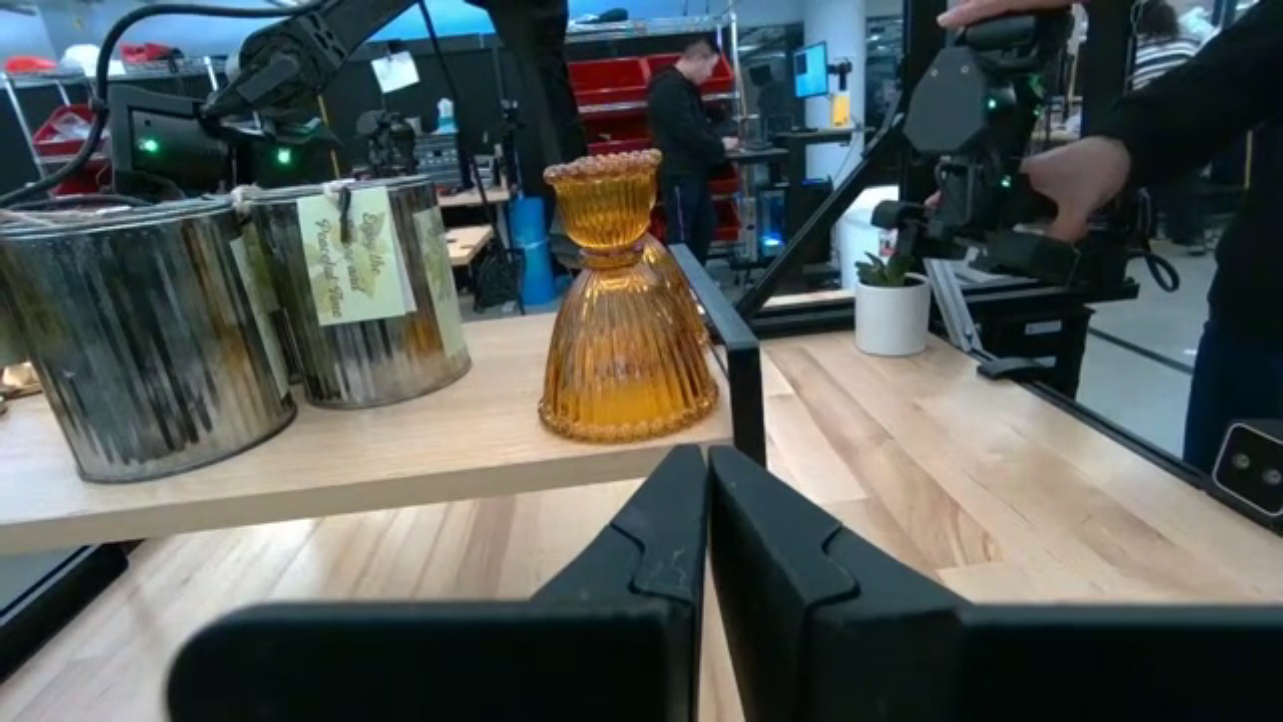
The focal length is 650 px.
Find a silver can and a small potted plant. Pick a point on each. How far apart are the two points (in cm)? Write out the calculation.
Silver can: at (149, 341), depth ~ 21.9 cm
Small potted plant: at (893, 291), depth ~ 66.7 cm
Offset in the image plane ~ 42.9 cm
Depth offset = 66.7 - 21.9 = 44.8 cm
Straight-line distance = sqrt(offset in the image plane**2 + depth offset**2) = sqrt(42.9**2 + 44.8**2) = 62.0 cm
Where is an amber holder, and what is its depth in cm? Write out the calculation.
Position in the image: (630, 388)
Opposite edges: (602, 156), (633, 439)
Size in pixels = sqrt((633 - 602)**2 + (439 - 156)**2) = 285 px
True size ~ 9.5 cm
Depth = focal length * true size / size in pixels = 650 * 9.5 / 285 = 21.7 cm
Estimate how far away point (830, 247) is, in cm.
81.6
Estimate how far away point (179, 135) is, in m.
0.47
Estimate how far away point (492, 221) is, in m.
3.16
